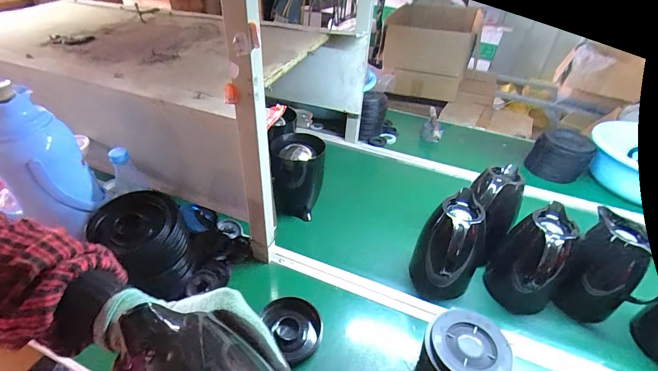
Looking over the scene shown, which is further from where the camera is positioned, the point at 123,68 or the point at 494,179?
the point at 123,68

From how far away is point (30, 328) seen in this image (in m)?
0.27

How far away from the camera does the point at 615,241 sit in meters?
0.61

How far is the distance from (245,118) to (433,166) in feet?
2.19

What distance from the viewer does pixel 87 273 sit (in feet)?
0.99

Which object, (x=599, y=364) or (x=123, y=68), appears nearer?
(x=599, y=364)

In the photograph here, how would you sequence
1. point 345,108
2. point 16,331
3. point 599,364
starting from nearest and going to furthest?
point 16,331
point 599,364
point 345,108

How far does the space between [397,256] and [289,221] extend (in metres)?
0.28

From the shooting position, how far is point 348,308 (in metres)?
0.68

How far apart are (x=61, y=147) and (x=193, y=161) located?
8.79 inches

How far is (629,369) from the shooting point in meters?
0.60

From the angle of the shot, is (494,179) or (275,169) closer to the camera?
(494,179)

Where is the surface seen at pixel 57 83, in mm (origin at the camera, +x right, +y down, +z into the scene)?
(-622, -232, 771)

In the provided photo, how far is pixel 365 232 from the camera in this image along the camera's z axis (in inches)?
32.76

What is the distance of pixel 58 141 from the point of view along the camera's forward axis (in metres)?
0.60

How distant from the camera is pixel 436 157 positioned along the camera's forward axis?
1.24m

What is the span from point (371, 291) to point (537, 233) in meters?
0.34

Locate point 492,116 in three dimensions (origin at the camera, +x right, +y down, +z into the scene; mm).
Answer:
(747, -316, 1540)

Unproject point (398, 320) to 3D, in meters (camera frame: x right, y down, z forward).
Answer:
(0.135, 0.262, 0.654)

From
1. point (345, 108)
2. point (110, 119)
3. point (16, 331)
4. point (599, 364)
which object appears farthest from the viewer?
point (345, 108)

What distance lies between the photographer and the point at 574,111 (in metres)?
2.05

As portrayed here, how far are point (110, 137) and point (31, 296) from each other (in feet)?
2.06

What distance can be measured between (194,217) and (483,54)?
2.38 metres
